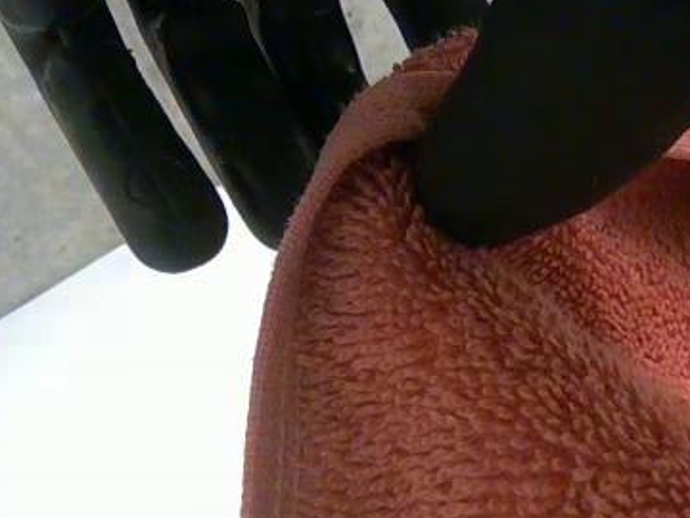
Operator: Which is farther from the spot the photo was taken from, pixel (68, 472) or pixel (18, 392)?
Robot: pixel (18, 392)
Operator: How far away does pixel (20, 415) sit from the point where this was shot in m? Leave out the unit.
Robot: 0.474
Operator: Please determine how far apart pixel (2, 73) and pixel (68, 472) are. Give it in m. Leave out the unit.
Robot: 0.362
